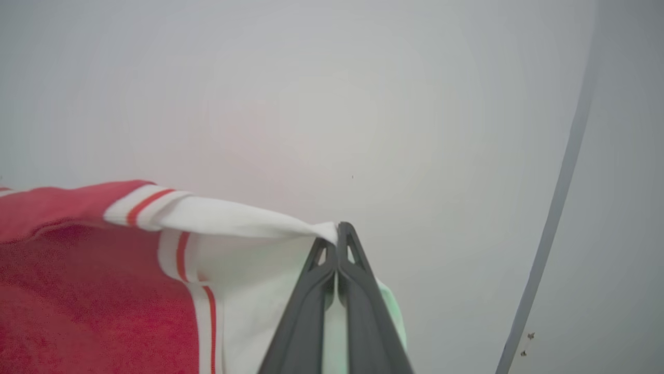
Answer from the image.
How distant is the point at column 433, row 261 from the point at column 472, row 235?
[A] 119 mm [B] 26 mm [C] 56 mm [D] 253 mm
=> C
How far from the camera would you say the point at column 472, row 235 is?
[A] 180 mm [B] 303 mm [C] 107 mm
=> B
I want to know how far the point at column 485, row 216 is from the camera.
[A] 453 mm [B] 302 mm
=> B
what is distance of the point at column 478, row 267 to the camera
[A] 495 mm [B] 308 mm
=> B
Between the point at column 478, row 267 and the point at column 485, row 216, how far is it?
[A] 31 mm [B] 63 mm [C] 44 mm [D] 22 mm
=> B
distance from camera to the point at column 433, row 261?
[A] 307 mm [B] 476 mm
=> A
